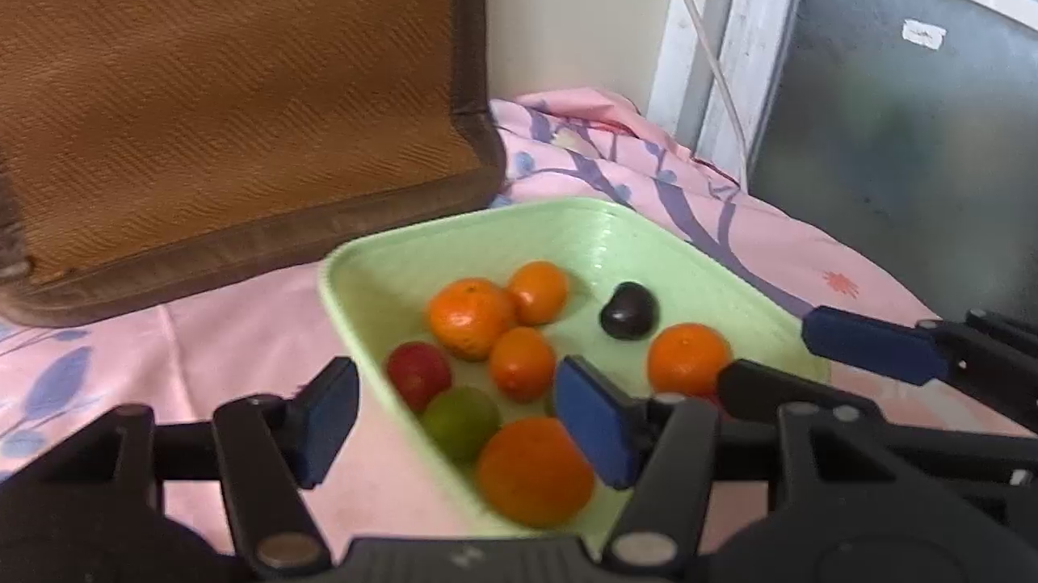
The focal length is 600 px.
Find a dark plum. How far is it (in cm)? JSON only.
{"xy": [628, 311], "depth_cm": 28.1}
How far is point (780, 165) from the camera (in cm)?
54.8
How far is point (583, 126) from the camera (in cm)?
51.4
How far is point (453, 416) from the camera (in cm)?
20.7
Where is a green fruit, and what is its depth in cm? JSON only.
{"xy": [462, 422], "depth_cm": 20.6}
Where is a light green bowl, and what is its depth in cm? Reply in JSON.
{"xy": [335, 277], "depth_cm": 24.2}
